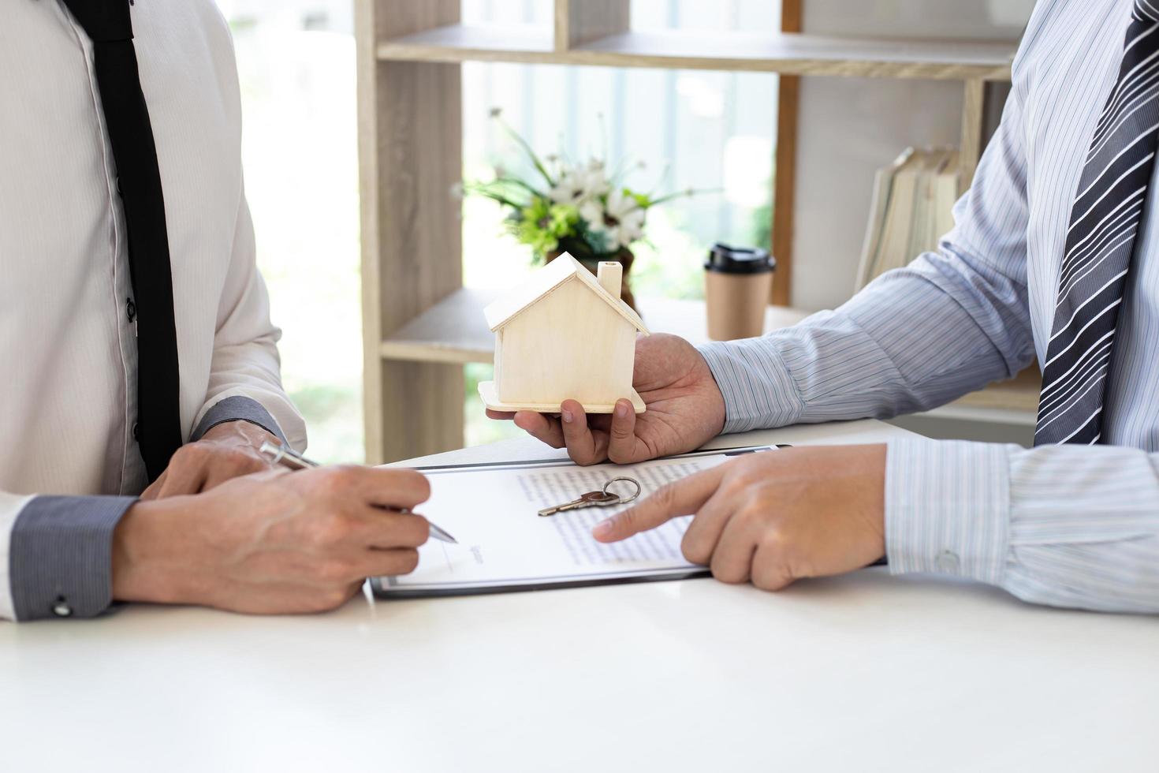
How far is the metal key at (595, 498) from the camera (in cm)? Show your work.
Opposite edges: (537, 511), (641, 489)
Physical span: about 8.9 cm
Span in the image = sqrt((641 - 537)^2 + (511 - 489)^2) = 106 px
Focal length: about 1130 px
Depth = focal length * physical span / span in the image = 1130 * 8.9 / 106 = 94.9 cm
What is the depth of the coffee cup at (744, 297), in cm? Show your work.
Opposite edges: (738, 246), (738, 339)
Physical span: about 16.8 cm
Span in the image = 339 - 246 = 93 px
Depth = focal length * physical span / span in the image = 1130 * 16.8 / 93 = 204.1 cm
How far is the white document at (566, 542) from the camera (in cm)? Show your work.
Opposite edges: (370, 584), (781, 445)
Physical span: about 34.4 cm
Span in the image = sqrt((781 - 370)^2 + (584 - 445)^2) = 434 px
Depth = focal length * physical span / span in the image = 1130 * 34.4 / 434 = 89.6 cm
